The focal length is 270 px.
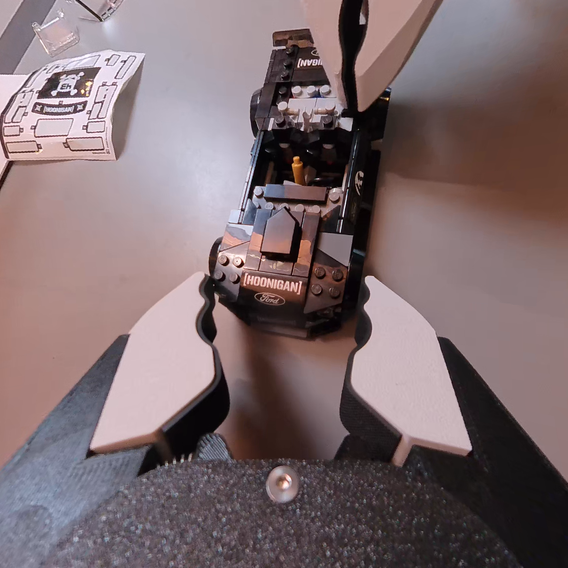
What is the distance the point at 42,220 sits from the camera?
213mm

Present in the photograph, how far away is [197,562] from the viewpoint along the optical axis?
3.8 centimetres

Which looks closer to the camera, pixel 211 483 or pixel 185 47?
pixel 211 483

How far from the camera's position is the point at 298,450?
0.435 ft

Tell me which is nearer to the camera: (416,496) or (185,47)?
(416,496)

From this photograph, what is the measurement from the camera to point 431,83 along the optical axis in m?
0.172

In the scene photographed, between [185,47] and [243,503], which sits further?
[185,47]

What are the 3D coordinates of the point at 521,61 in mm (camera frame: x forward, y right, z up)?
(162, 138, 128)

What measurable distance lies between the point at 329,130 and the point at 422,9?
5.3 cm

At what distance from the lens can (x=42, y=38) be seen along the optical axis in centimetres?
26.3

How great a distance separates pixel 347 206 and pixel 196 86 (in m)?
0.169

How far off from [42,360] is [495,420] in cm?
23.8

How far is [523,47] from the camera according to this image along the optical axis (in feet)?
0.539

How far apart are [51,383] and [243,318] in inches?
5.39

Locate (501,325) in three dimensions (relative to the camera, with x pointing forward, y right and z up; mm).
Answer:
(128, 105, -21)

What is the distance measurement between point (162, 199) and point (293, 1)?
0.181 m

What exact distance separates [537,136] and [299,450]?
0.208 metres

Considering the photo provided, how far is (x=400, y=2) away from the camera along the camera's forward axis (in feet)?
0.331

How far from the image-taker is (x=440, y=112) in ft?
0.542

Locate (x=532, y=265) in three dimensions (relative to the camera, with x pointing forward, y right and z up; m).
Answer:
(0.132, 0.122, 0.009)

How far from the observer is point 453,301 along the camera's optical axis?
13.6 cm
